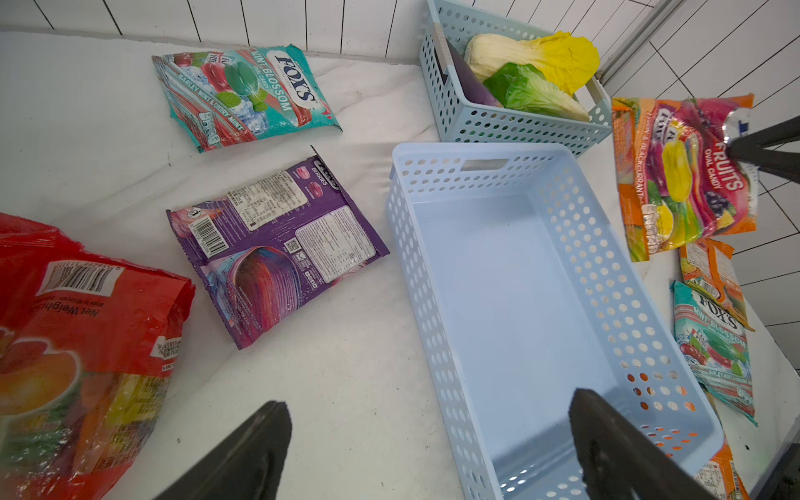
**Which direction, right or left, would a robot push the red bag near (93, 313) to get it to the purple bag near (273, 242)?**
right

**Would the gripper fingertips overshoot the red bag near (93, 313) given a forward move of 3.5 cm? Yes or no?**
No

